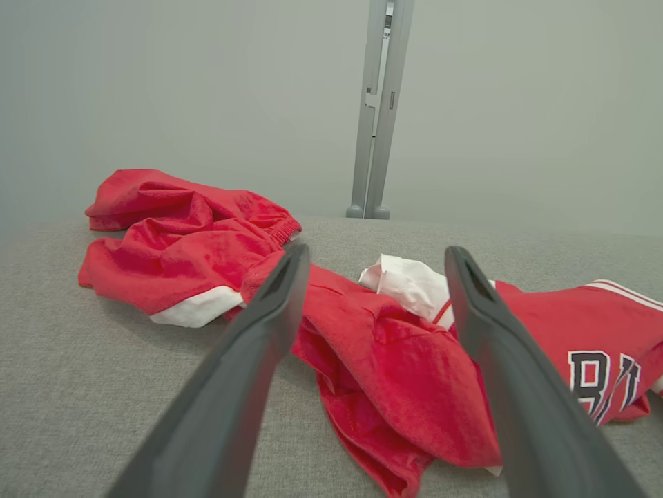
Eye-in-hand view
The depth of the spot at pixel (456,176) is 30.7 inches.
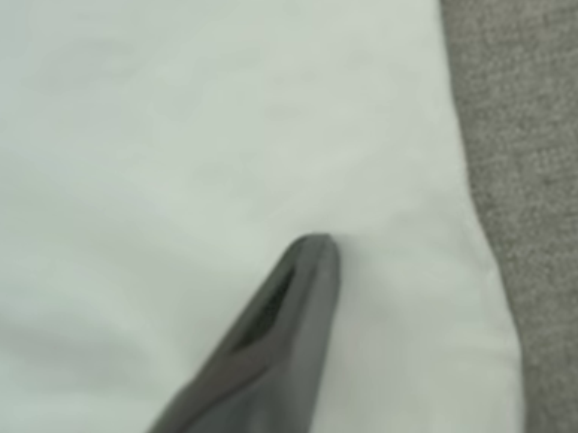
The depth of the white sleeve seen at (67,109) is 4.8 inches.
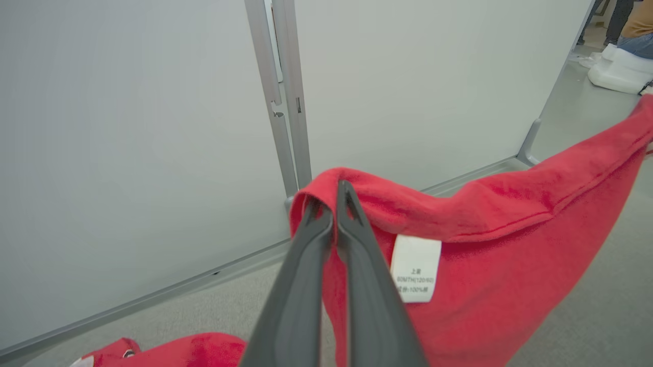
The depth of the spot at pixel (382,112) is 24.7 inches.
